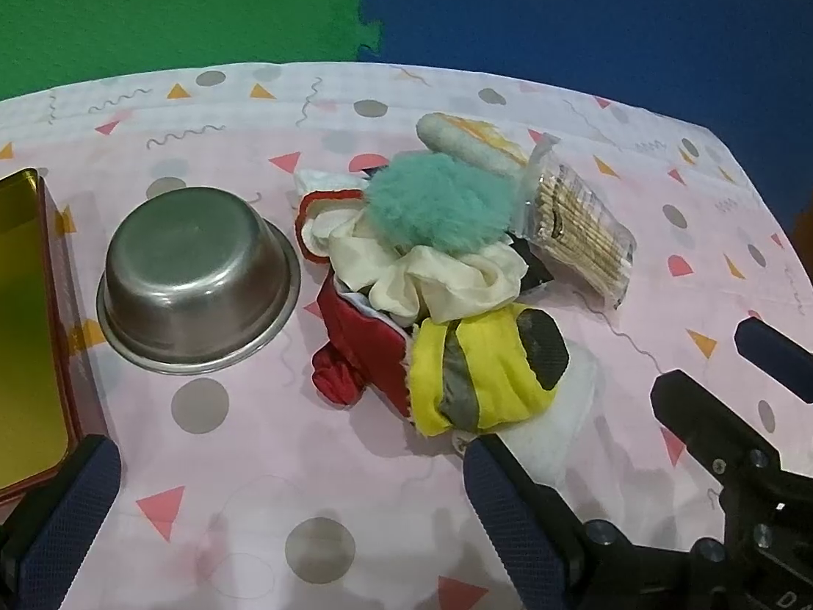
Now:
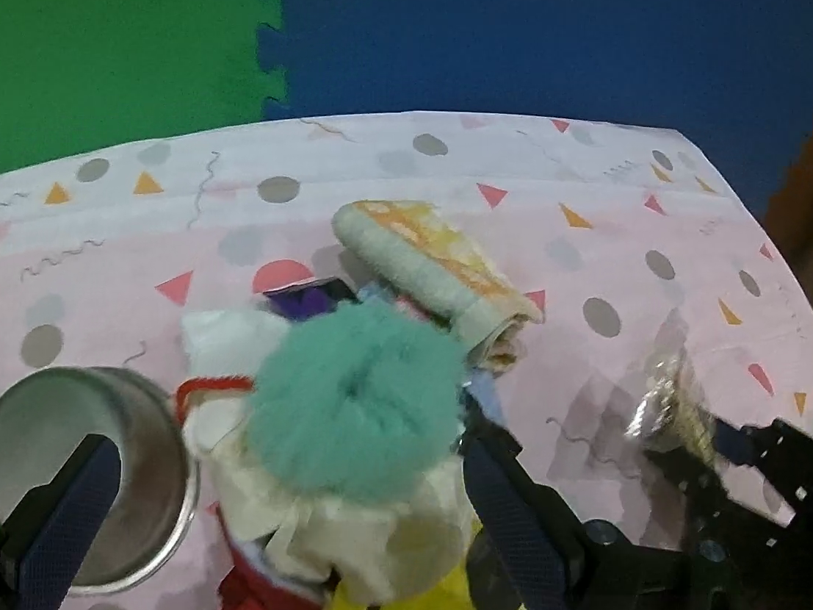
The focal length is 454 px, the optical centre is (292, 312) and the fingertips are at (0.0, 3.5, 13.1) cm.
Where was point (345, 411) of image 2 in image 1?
[441, 184]
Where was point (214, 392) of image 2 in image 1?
[331, 202]
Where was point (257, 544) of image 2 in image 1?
[361, 292]
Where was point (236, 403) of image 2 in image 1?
[348, 210]
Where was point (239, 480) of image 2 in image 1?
[354, 244]
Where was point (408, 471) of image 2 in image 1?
[482, 237]
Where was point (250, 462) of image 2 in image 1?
[362, 237]
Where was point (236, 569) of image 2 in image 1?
[330, 342]
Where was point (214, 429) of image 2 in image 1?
[328, 226]
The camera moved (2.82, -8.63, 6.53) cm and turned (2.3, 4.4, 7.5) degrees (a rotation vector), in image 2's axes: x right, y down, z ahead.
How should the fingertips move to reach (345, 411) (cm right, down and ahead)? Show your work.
In image 1: (441, 184)
Lens distortion: small
Corrected for the turn = (441, 184) rotated by (-2.3, -4.4, -7.5) degrees = (386, 190)
Disparity in y = 190 - 411 = -221 px
Pixels from centre = 190 - 312 = -122 px
Depth = (focal length × move down - pixels from centre × move ahead) / disparity = (454 × (-8.63) - (-122) × 6.53) / (-221) = (-3918.02 - (-796.66)) / (-221) = -3121.36 / (-221) = 14.1 cm
Right of the camera = (x - centre x) × depth / focal length = (345 - 292) × 14.1 / 454 = 1.6 cm
Down from the camera = (y - centre y) × depth / focal length = (411 - 312) × 14.1 / 454 = 3.1 cm
From the fingertips = (right, down, depth) - fingertips = (1.6, 3.1, 14.1) - (0.0, 3.5, 13.1) = (1.6, -0.4, 1.0) cm
If I closed now, would that point be between the fingertips? maybe
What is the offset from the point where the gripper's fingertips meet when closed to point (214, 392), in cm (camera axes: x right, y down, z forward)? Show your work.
In image 1: (331, 202)
Lens distortion: small
Corrected for the turn = (331, 202) rotated by (-2.3, -4.4, -7.5) degrees = (283, 219)
Disparity in y = 219 - 392 = -173 px
Pixels from centre = 219 - 312 = -93 px
Depth = (focal length × move down - pixels from centre × move ahead) / disparity = (454 × (-8.63) - (-93) × 6.53) / (-173) = (-3918.02 - (-607.29)) / (-173) = -3310.73 / (-173) = 19.1 cm
Right of the camera = (x - centre x) × depth / focal length = (214 - 292) × 19.1 / 454 = -3.3 cm
Down from the camera = (y - centre y) × depth / focal length = (392 - 312) × 19.1 / 454 = 3.4 cm
From the fingertips = (right, down, depth) - fingertips = (-3.3, 3.4, 19.1) - (0.0, 3.5, 13.1) = (-3.3, -0.1, 6.0) cm
If I closed now, would that point be between the fingertips? no
